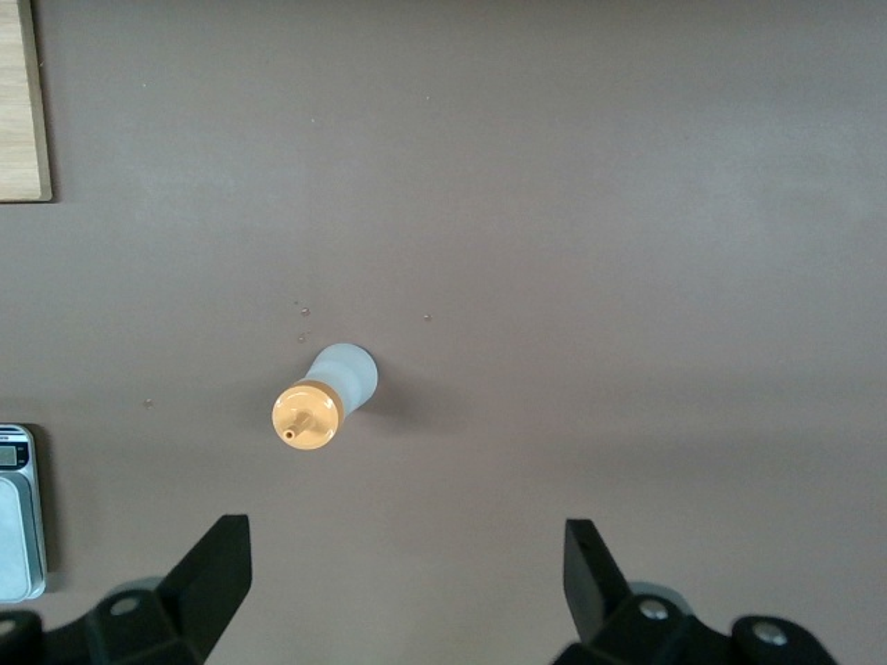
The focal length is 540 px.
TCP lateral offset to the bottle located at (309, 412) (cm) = left: 9.3
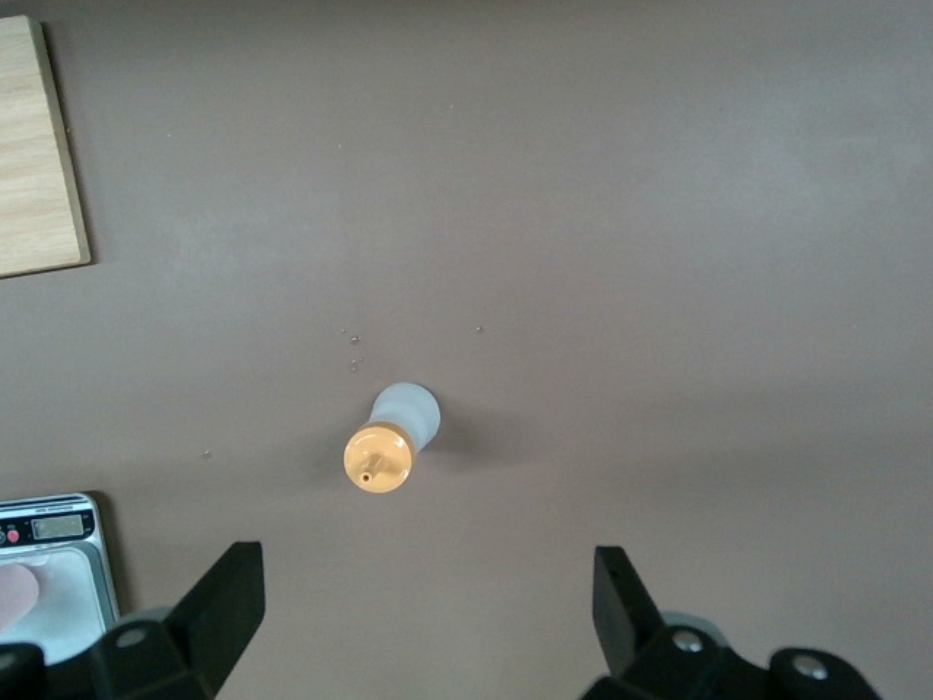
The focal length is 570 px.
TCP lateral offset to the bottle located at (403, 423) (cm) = left: 4.3
